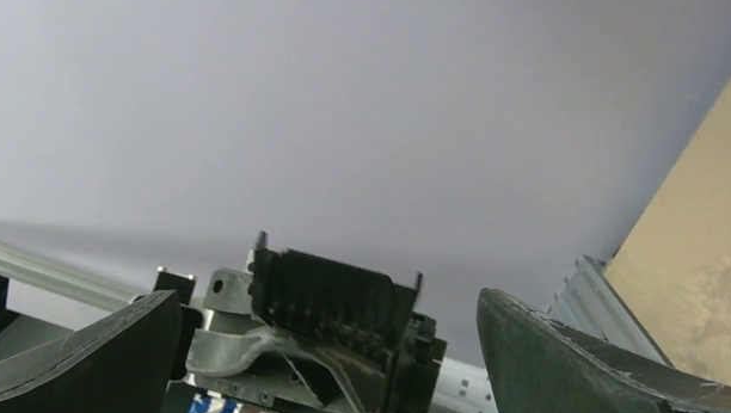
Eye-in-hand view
> Tell me how far into the scene the surface at (391, 168) sits, measured from the camera.
The surface at (391, 168) sits 68.0 centimeters from the camera.
> If I'm looking through this camera, how far away is the surface at (511, 196)?
The surface at (511, 196) is at a depth of 69.1 centimeters.
> What's the distance from my viewpoint to the surface at (178, 154)?
From the lens, the surface at (178, 154) is about 68.0 centimeters away.
> Range to the surface at (305, 304)?
As far as I can tell, the surface at (305, 304) is 14.9 centimeters from the camera.
> So how far away from us is the surface at (706, 328) in this picture?
The estimated depth of the surface at (706, 328) from the camera is 49.9 centimeters.
> Compute the depth of the surface at (498, 71) in camera coordinates.
The surface at (498, 71) appears at a camera distance of 62.4 centimeters.
> Camera-to-surface at (570, 122) range?
The range from the camera to the surface at (570, 122) is 64.7 centimeters.
> Not the pixel distance, the real one: how far is the surface at (570, 122) from the surface at (178, 154)?
Measured point to point, the surface at (570, 122) and the surface at (178, 154) are 50.1 centimeters apart.
